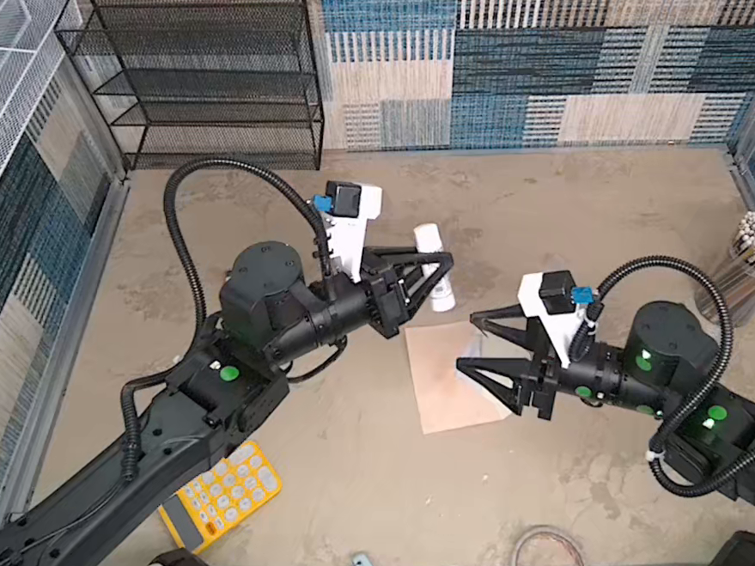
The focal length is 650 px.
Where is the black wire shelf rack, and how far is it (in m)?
(189, 67), 1.117 m
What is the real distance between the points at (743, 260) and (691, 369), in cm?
41.2
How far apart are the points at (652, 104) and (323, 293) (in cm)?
83.4
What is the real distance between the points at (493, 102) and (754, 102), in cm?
47.2
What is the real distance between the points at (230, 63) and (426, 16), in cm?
34.4
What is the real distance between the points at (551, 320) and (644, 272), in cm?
9.3
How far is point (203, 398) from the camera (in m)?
0.53
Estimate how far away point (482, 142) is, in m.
1.25
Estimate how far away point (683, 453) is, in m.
0.57
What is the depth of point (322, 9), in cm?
103.4
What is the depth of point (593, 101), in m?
1.19
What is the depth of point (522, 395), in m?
0.62
